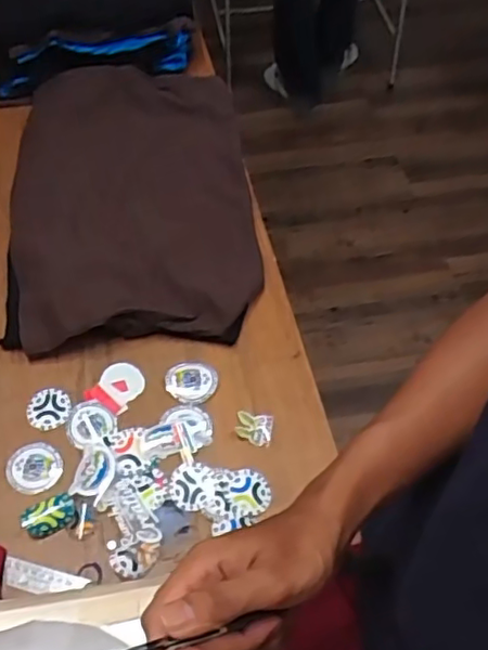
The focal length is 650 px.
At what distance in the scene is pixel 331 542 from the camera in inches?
14.94

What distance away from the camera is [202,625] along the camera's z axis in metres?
0.332

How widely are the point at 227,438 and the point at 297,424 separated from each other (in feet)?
0.289

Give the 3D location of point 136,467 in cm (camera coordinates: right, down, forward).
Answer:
(-12.6, 16.7, 74.5)

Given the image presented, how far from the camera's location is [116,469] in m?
0.742

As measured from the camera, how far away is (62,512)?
2.308ft

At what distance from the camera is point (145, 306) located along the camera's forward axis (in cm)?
81.6

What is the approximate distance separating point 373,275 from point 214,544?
1650 millimetres

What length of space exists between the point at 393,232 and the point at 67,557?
162.5 cm

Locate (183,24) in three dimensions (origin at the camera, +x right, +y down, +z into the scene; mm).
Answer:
(-101, -496, 1094)

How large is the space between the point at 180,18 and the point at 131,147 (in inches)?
9.12

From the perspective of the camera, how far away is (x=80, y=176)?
1.019m

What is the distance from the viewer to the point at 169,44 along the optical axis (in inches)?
43.10

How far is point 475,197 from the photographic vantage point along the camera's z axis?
2.155 metres

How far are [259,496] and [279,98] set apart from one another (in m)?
1.863

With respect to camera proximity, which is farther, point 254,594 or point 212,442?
point 212,442

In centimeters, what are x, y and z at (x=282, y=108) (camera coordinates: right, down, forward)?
(13.0, -74.7, 230.5)

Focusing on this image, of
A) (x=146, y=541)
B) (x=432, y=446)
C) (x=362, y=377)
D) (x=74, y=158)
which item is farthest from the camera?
(x=362, y=377)

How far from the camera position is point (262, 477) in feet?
2.474

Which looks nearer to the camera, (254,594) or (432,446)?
(254,594)

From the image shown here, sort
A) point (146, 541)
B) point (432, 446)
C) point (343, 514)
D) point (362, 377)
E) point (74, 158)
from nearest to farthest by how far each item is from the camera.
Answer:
point (343, 514) → point (432, 446) → point (146, 541) → point (74, 158) → point (362, 377)

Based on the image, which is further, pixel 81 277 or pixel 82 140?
pixel 82 140

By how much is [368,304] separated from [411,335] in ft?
0.486
